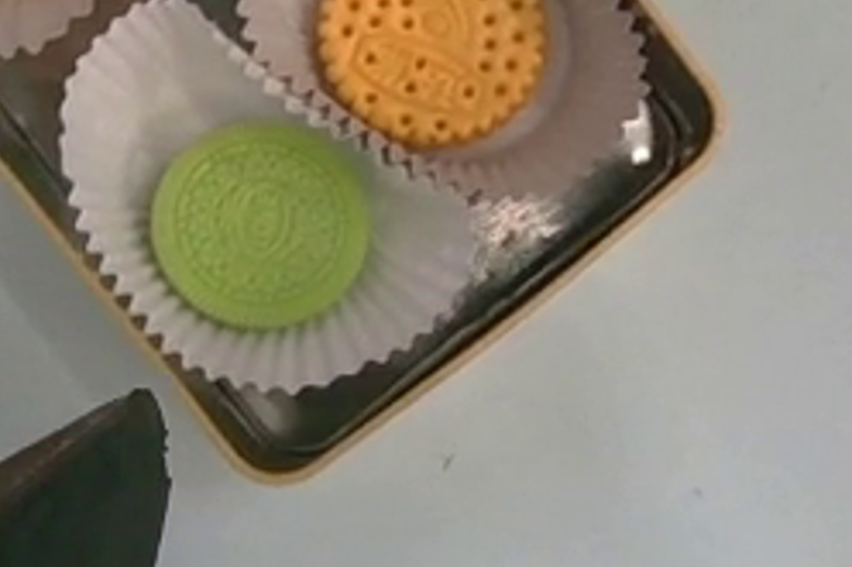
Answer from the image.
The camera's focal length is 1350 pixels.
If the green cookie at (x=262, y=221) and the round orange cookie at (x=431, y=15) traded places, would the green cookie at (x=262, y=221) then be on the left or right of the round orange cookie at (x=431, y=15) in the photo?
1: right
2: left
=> 1
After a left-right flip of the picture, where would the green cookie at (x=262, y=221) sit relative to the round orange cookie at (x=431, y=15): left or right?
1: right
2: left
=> 1
